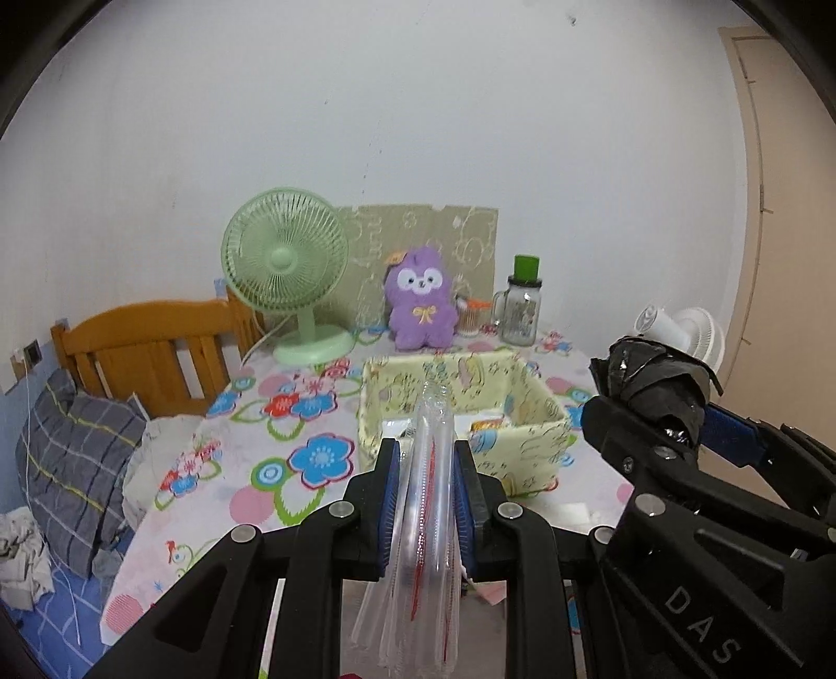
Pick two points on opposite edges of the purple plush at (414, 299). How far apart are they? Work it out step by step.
True size: about 12.3 cm
Opposite edges: (390, 303), (451, 295)
Apparent size = sqrt((451 - 390)^2 + (303 - 295)^2) = 62 px
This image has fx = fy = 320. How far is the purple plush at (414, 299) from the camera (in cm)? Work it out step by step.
Distance from the camera = focal length * true size / apparent size = 320 * 12.3 / 62 = 63.5 cm
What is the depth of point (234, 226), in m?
0.41
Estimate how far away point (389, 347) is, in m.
0.65
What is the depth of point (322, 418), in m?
0.44
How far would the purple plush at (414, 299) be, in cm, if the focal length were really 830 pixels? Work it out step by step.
Distance from the camera = focal length * true size / apparent size = 830 * 12.3 / 62 = 164.7 cm
